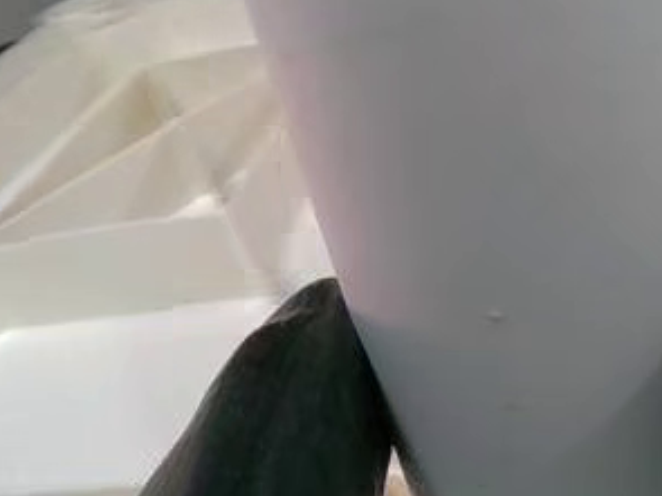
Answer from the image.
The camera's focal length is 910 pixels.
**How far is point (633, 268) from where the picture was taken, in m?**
~0.071 m

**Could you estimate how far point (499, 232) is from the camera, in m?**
~0.069 m

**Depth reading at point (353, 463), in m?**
~0.076 m

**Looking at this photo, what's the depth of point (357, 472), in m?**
~0.077 m

